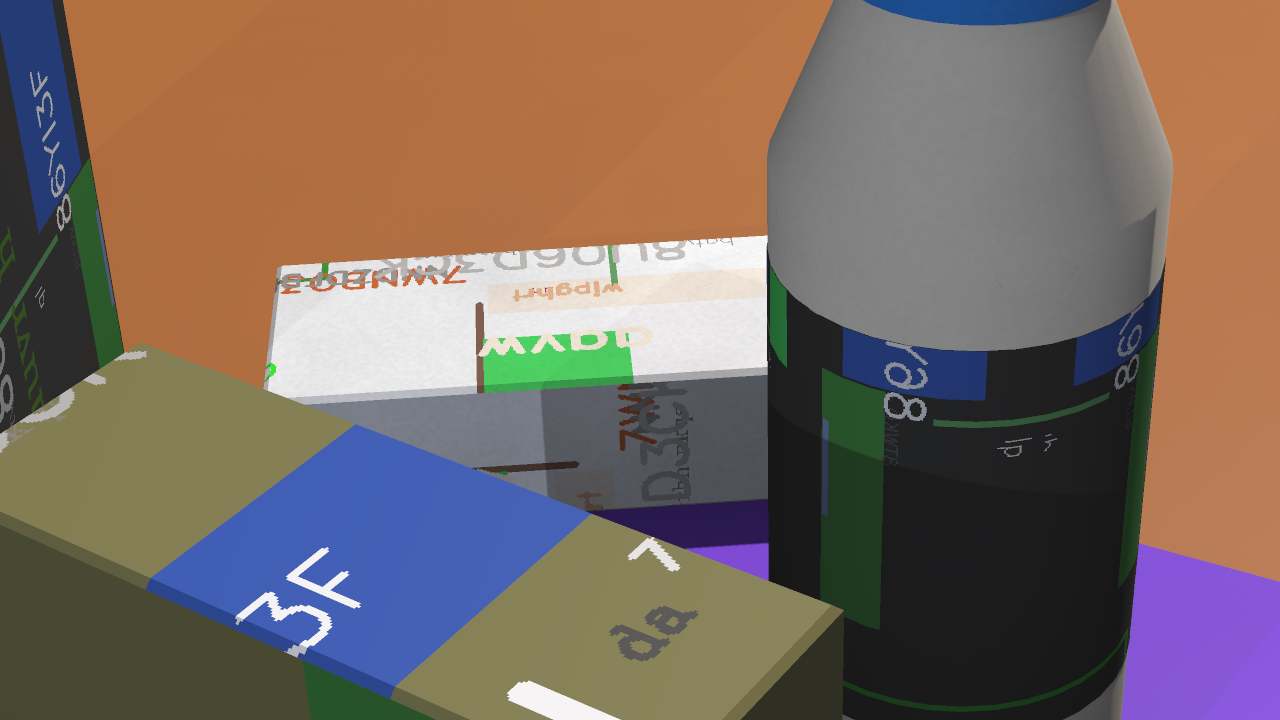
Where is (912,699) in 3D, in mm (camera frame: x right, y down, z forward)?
(32, 40, 286)

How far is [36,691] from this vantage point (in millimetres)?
240

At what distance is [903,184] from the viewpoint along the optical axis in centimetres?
25.3

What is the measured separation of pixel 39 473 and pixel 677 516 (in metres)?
0.134

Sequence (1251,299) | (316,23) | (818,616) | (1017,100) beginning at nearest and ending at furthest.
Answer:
(818,616), (1017,100), (1251,299), (316,23)

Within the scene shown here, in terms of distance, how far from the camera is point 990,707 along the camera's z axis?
0.285m

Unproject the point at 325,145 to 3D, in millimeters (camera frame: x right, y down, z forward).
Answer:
(-58, -40, 454)

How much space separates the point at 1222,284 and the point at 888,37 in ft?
0.546

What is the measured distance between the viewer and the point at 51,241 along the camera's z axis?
1.079ft

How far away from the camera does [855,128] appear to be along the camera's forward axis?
256mm

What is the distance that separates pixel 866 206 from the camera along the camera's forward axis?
25.5 cm

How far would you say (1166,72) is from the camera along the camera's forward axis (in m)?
0.467

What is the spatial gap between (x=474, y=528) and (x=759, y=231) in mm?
203

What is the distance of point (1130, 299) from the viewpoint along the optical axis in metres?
0.263

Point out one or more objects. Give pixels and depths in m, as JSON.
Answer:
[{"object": "box", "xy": [547, 364], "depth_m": 0.345}]

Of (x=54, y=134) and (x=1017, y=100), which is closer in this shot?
(x=1017, y=100)

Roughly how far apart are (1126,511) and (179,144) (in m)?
0.232

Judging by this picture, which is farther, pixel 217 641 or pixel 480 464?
pixel 480 464
